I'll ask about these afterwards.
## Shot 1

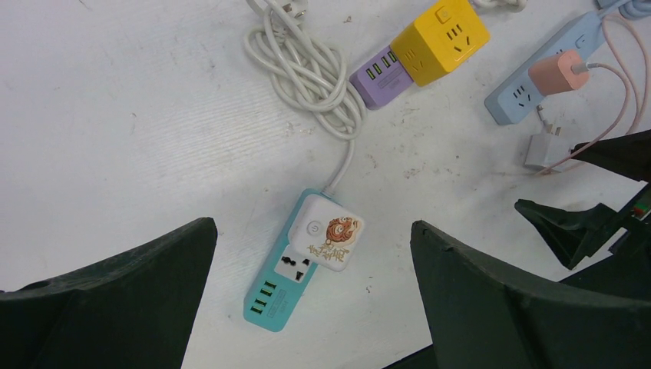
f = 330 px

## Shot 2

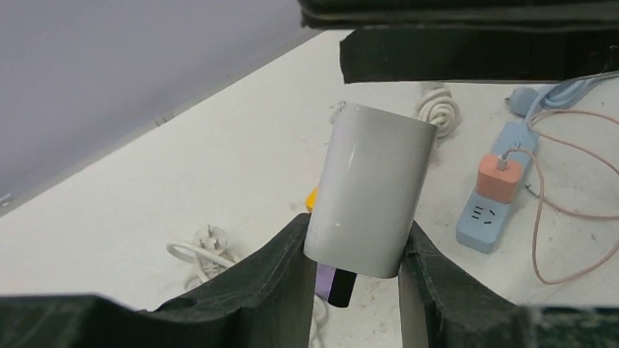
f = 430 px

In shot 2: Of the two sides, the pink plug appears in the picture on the right.
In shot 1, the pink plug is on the right.
